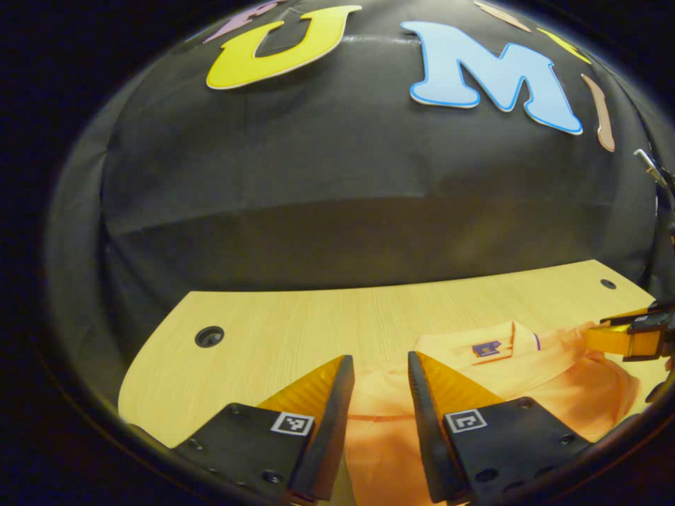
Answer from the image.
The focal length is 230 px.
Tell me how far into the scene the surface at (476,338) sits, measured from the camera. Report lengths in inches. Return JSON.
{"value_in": 9.3}
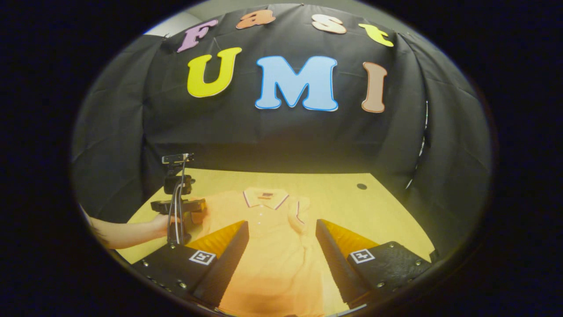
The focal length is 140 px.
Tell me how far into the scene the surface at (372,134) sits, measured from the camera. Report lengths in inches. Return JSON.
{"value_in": 23.6}
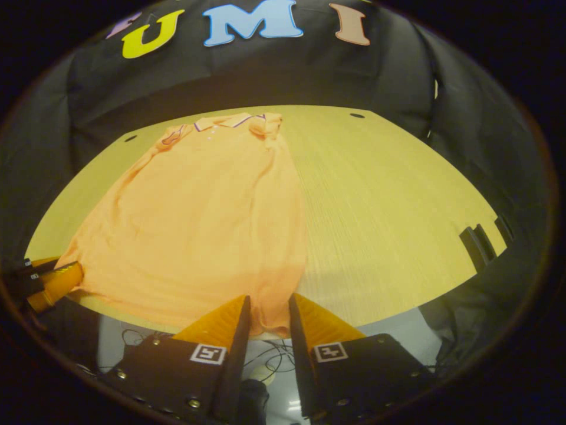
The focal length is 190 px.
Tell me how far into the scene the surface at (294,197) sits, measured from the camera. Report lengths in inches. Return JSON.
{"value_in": 9.4}
